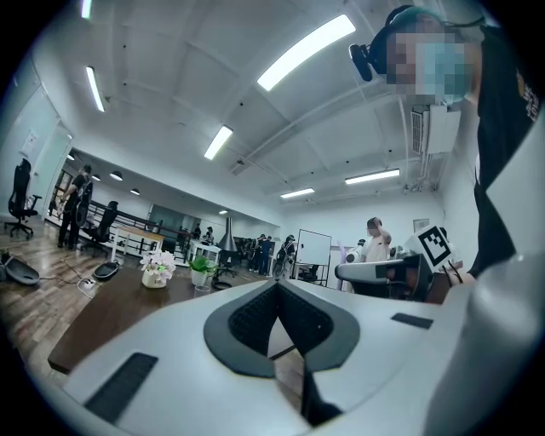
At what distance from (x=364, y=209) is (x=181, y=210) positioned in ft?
25.738

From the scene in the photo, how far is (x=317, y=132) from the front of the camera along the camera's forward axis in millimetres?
2354

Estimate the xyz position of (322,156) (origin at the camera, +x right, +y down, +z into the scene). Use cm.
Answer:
(122.5, -153.8, 294.0)

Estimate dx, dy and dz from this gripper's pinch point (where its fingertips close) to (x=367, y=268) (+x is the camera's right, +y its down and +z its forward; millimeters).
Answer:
(136, 25, 54)

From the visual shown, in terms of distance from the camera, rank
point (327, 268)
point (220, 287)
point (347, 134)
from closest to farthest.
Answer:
point (220, 287)
point (347, 134)
point (327, 268)

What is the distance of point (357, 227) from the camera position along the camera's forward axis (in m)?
3.704

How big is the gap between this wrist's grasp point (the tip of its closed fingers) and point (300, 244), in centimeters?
335.8

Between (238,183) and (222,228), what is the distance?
104.54 inches

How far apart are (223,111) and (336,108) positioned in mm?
2353

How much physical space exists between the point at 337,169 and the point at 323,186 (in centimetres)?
90.1

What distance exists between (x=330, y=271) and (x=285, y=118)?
447.9cm

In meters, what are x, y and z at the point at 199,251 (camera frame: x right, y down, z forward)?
(-3.237, 1.509, 5.092)

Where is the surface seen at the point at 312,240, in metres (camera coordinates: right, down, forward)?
(1.108, 0.655, 3.495)

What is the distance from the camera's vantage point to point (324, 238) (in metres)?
3.658

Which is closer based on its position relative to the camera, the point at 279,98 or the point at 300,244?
the point at 279,98

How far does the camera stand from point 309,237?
3470 millimetres

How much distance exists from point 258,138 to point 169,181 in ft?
9.216

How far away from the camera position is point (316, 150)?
2.786 m

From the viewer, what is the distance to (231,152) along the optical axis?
3.525 m

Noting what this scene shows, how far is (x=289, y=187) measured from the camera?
446.0 centimetres

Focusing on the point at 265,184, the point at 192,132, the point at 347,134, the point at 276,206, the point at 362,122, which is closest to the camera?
the point at 362,122

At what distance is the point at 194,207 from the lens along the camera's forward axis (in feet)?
18.449

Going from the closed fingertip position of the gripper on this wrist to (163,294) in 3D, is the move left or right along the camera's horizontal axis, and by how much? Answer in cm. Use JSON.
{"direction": "left", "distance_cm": 53.6}

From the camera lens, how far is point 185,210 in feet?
18.548

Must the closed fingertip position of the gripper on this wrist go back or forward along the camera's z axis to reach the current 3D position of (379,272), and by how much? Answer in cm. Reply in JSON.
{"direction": "forward", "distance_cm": 4.0}

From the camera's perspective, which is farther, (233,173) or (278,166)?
(233,173)

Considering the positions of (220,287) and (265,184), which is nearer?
(220,287)
